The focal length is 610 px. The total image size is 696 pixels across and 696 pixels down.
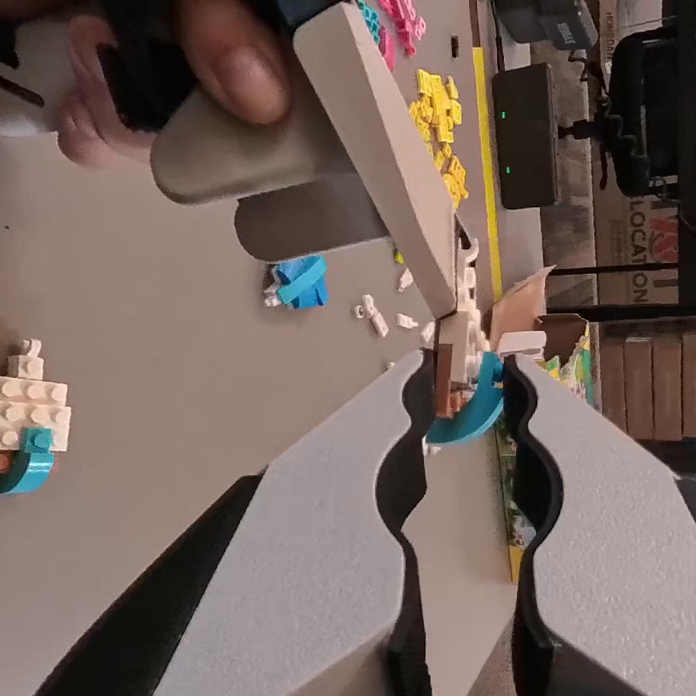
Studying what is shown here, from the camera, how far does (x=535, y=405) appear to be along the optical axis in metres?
0.108

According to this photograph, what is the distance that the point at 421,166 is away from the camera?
13.9cm

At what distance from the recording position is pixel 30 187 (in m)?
0.252

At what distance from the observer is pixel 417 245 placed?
0.135 metres

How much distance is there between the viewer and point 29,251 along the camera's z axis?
0.821 feet

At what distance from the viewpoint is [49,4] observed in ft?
0.629

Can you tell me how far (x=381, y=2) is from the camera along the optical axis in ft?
1.470
